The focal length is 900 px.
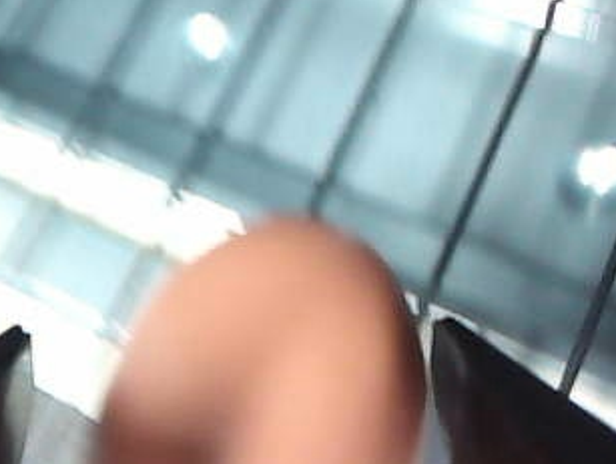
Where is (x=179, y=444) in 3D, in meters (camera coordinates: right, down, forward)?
(-0.016, 0.026, 0.113)

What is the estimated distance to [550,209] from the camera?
0.716 ft

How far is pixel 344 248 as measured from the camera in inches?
5.06

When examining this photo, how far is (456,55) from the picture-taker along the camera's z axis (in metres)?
0.23

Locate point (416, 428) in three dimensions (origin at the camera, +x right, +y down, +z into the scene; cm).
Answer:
(1.4, 2.5, 12.0)

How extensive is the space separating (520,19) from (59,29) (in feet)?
0.42

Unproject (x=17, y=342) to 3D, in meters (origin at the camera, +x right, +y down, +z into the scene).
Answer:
(-0.037, 0.014, 0.114)

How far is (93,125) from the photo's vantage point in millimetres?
240

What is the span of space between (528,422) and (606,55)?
15.3cm

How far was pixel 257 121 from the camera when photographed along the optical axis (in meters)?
0.23

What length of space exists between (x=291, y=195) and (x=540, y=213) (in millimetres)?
59

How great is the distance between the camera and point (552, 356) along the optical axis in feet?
0.69

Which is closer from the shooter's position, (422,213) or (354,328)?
(354,328)

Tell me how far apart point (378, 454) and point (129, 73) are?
158 millimetres

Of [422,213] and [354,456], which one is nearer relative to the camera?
[354,456]

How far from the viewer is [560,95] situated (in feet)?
0.74

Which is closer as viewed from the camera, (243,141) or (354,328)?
(354,328)

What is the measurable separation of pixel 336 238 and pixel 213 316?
0.071ft

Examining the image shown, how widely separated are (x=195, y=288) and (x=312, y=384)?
2.2 cm

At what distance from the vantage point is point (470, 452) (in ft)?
0.36

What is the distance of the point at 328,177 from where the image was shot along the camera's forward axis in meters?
0.23
